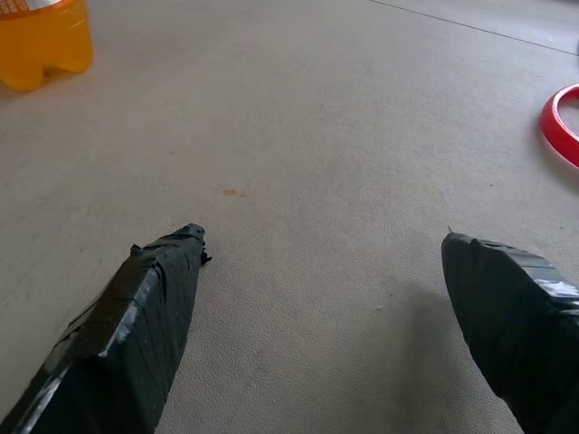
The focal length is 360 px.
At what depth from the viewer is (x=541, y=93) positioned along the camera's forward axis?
0.18 meters

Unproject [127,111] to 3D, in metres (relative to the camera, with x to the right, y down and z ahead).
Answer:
(-0.069, -0.046, 0.155)

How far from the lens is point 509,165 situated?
0.15 metres

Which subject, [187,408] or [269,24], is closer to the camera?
[187,408]

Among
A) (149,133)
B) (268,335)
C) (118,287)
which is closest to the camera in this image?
(118,287)

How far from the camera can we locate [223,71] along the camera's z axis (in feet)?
0.60

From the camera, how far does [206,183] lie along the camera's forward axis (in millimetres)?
131

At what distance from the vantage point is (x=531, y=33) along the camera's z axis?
234mm

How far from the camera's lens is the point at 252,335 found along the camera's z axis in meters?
0.09

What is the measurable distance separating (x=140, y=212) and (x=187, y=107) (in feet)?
0.20

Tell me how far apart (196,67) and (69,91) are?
2.41 inches

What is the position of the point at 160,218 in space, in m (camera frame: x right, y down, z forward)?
(-0.041, 0.001, 0.119)

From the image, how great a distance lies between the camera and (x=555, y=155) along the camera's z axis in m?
0.15

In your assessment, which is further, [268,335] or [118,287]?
[268,335]

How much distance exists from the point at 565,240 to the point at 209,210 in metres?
0.12

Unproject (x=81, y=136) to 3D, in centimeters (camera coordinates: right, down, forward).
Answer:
(-8.2, -3.2, 14.3)

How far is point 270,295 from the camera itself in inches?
4.03

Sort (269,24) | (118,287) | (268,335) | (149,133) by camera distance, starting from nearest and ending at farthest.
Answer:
(118,287) < (268,335) < (149,133) < (269,24)

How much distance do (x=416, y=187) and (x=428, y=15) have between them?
17.7 cm

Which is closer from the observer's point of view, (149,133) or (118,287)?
(118,287)

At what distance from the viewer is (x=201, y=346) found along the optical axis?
91 millimetres

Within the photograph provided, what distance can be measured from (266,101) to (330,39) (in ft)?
0.26

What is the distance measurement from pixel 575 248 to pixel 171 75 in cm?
18.3
